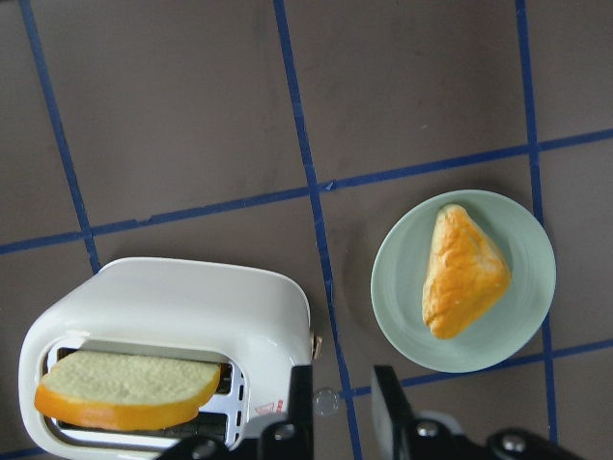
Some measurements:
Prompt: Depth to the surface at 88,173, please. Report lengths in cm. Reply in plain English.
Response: Judging by eye, the surface at 88,173 is 46.7 cm from the camera.

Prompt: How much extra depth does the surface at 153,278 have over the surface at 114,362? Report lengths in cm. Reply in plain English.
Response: The extra depth of the surface at 153,278 over the surface at 114,362 is 9.9 cm.

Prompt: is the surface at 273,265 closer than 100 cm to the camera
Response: yes

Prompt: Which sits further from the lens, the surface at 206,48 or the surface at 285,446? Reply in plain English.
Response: Of the two, the surface at 285,446 and the surface at 206,48, the farther is the surface at 206,48.

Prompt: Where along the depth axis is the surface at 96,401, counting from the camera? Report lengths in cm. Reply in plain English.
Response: The range from the camera to the surface at 96,401 is 26.8 cm.

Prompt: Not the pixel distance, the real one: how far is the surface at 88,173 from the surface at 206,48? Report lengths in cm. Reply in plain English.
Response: The segment joining the surface at 88,173 and the surface at 206,48 has a length of 17.8 cm.

